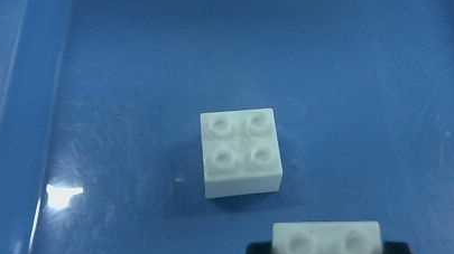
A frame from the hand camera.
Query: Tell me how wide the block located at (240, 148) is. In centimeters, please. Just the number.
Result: 3.1
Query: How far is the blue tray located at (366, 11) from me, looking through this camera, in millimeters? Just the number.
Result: 297
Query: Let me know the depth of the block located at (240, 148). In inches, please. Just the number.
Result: 8.7
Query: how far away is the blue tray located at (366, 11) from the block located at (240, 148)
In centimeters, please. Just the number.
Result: 12.1
